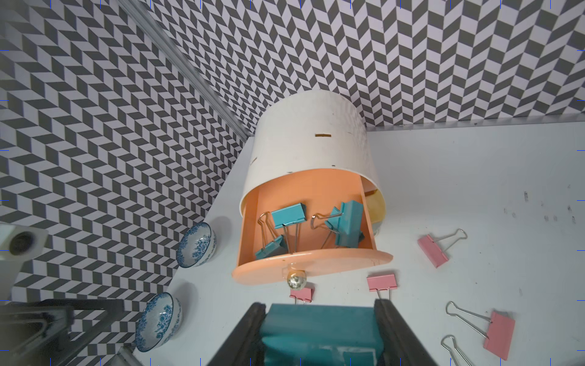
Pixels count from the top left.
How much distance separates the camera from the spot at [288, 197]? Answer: 312 mm
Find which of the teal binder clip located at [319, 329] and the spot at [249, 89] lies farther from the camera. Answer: the spot at [249, 89]
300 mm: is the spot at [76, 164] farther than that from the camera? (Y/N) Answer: Y
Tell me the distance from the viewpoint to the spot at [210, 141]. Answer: 767 mm
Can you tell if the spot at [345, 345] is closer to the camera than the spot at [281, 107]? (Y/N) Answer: Y
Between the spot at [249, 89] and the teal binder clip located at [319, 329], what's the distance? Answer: 668 mm
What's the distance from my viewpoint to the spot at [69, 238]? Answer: 487 mm
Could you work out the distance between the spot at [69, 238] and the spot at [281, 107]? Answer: 591 mm
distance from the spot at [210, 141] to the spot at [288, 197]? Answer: 587 mm
